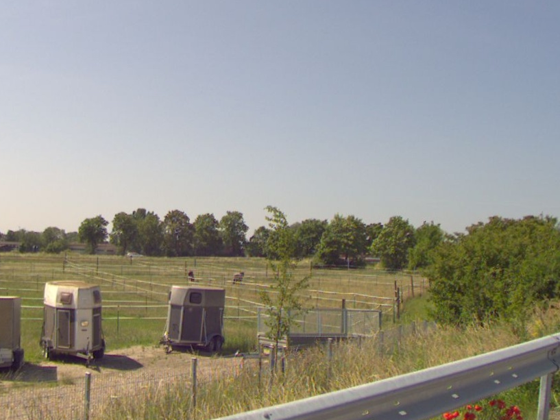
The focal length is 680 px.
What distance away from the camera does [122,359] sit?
957 inches

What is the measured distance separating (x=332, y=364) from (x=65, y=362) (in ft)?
38.7

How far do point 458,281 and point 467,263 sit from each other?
2850 millimetres

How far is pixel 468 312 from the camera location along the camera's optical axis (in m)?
29.1

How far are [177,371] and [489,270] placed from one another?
43.7 ft

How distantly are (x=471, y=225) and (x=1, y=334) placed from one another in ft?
85.1

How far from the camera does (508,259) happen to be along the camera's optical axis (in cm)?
3025

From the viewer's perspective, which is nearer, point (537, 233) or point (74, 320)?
point (74, 320)

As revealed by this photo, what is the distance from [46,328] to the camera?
25.1 meters

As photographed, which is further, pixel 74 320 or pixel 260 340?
pixel 260 340

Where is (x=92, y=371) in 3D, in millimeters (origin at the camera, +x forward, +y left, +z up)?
(21840, 6226, -5171)

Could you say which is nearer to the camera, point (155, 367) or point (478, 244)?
point (155, 367)

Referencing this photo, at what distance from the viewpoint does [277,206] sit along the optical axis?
52.0ft

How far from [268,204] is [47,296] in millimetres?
13158

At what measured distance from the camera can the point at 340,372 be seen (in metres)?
16.5

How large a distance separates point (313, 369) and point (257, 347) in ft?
32.8

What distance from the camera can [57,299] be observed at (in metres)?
23.6

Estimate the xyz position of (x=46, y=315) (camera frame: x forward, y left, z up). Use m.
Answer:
(25.22, 9.03, -3.93)

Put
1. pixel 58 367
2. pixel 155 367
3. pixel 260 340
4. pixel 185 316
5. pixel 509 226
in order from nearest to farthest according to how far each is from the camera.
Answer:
pixel 58 367 → pixel 155 367 → pixel 260 340 → pixel 185 316 → pixel 509 226

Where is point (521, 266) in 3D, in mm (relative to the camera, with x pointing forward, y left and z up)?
(28806, -9231, -2178)

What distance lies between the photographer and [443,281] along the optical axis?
31.1 meters

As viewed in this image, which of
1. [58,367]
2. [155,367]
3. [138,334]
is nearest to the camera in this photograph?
[58,367]

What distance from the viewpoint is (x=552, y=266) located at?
28.2 metres
